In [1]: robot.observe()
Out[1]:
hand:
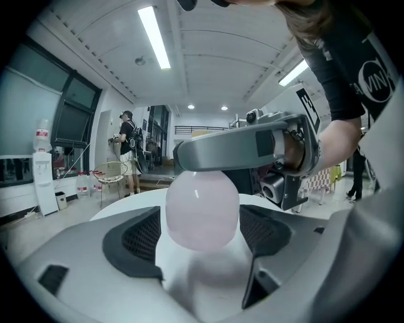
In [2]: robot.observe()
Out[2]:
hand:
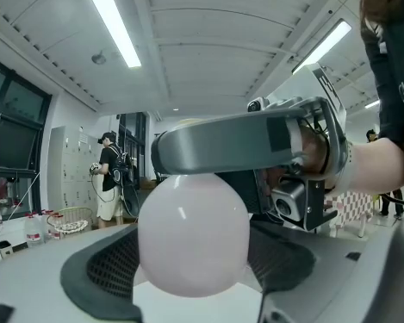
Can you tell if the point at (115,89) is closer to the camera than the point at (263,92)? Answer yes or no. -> yes
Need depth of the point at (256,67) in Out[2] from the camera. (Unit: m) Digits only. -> 2.00
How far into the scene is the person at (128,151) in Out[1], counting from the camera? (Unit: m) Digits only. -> 1.42
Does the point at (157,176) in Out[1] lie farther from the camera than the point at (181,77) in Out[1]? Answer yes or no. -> yes
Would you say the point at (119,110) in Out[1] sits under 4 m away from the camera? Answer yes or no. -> yes
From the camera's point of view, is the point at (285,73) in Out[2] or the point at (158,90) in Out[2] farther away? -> point at (158,90) in Out[2]
